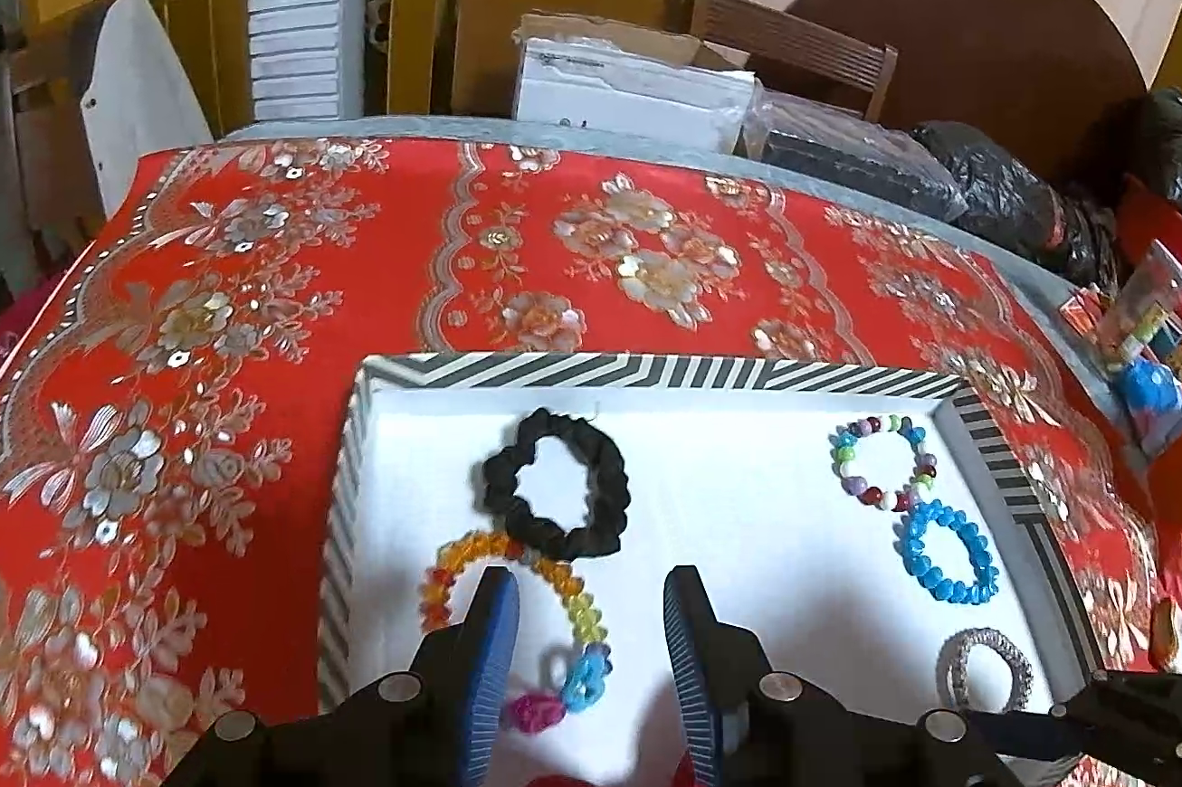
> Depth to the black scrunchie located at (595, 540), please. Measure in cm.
The black scrunchie located at (595, 540) sits 20.9 cm from the camera.
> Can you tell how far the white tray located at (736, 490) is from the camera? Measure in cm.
The white tray located at (736, 490) appears at a camera distance of 24.1 cm.
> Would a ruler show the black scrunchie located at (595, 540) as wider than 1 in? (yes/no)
yes
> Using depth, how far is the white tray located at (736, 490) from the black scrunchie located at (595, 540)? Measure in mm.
A straight line from the white tray located at (736, 490) to the black scrunchie located at (595, 540) would be 72 mm long.
